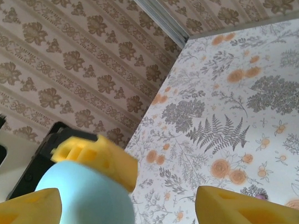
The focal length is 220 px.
To grab the case seen at (92, 212), do I steer left or right?
Answer:
left
